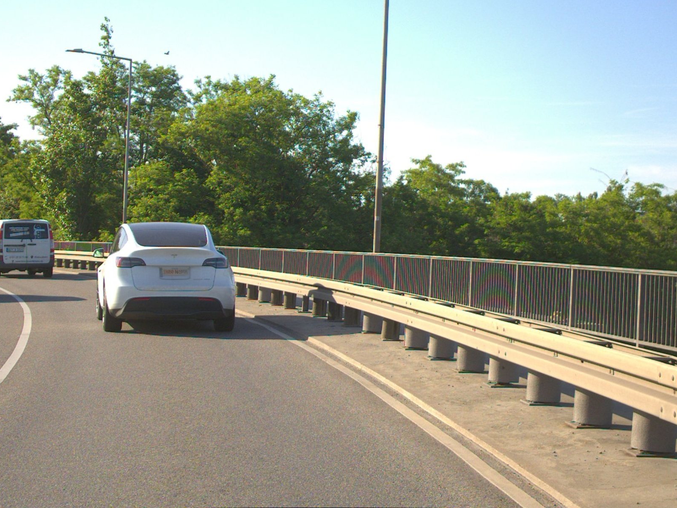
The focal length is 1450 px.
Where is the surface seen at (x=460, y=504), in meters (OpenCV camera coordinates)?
(0.68, 1.38, 8.07)

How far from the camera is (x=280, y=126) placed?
60675 mm

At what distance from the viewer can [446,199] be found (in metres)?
73.5

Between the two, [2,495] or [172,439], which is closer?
[2,495]

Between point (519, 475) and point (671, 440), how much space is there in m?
0.96

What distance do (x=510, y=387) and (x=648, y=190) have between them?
2402 inches

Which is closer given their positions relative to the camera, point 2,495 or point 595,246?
point 2,495

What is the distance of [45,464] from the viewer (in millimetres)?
9342

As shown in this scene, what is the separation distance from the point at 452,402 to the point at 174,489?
428 centimetres

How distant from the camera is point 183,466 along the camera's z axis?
926 centimetres

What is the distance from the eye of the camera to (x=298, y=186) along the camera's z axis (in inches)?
2695

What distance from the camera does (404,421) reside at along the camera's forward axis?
37.5ft

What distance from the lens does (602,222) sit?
65.2 m

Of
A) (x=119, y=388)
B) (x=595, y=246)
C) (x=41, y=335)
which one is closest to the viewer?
(x=119, y=388)

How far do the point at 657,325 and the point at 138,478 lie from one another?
32.1ft

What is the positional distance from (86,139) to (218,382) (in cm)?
5249

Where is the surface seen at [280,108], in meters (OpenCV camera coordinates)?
(-2.48, -6.19, 62.03)

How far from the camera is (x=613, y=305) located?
18.7 metres

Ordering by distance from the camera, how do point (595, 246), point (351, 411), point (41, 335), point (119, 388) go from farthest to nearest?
1. point (595, 246)
2. point (41, 335)
3. point (119, 388)
4. point (351, 411)

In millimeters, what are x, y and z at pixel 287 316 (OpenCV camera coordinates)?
(-831, 1012, 23896)

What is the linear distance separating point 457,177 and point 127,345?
61.5 metres

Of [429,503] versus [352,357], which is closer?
[429,503]

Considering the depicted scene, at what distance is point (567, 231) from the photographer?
212 feet
